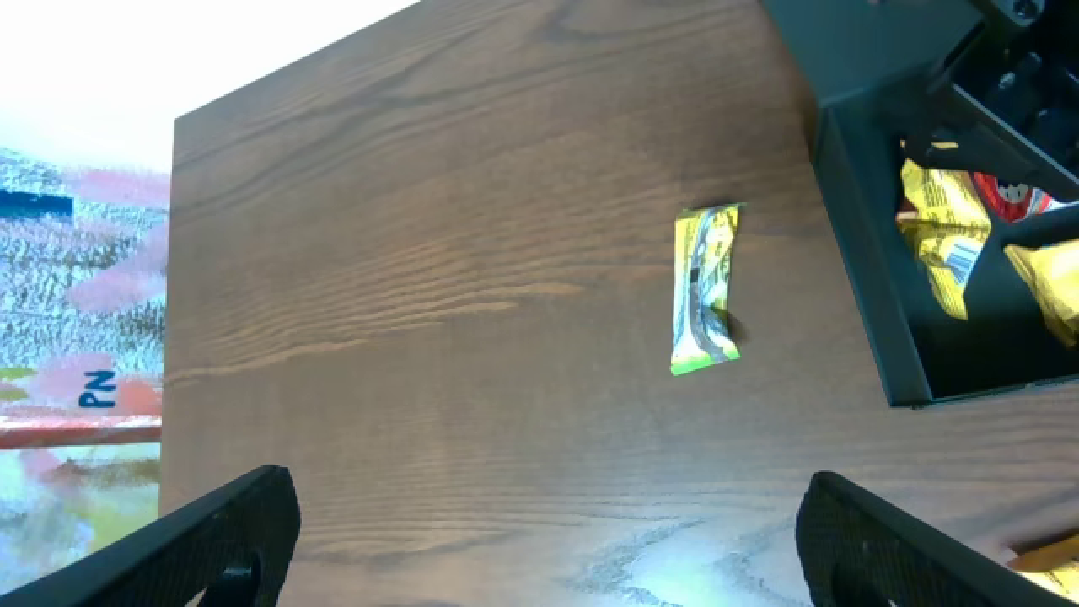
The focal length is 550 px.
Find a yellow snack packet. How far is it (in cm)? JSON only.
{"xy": [941, 220], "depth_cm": 34.0}
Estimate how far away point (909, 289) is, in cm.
35.6
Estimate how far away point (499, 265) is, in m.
0.480
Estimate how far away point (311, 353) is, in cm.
54.3
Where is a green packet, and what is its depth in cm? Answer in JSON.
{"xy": [705, 226], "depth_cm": 38.3}
